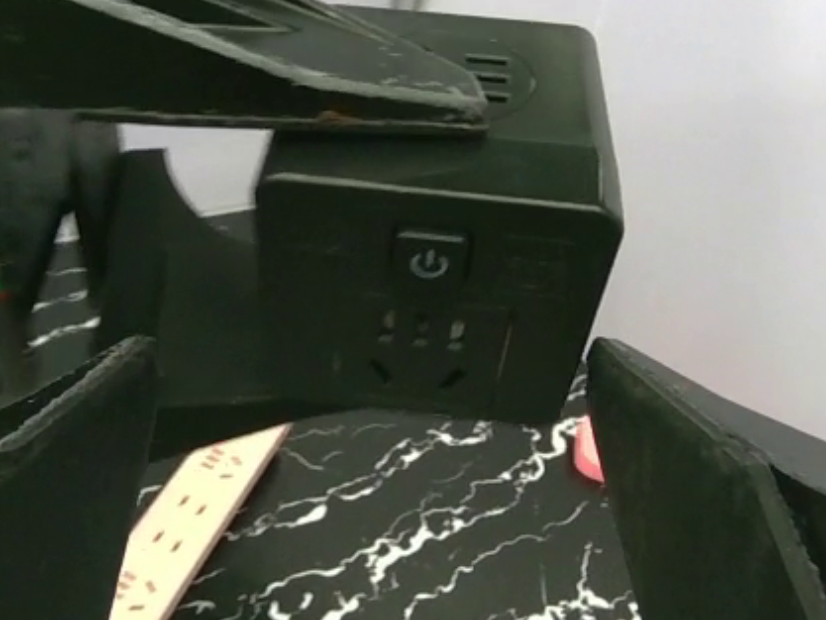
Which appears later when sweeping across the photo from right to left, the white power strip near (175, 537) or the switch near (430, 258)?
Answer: the white power strip
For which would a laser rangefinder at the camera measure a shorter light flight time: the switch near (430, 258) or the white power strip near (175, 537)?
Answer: the switch
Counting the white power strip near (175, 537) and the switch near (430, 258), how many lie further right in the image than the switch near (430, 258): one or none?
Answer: none
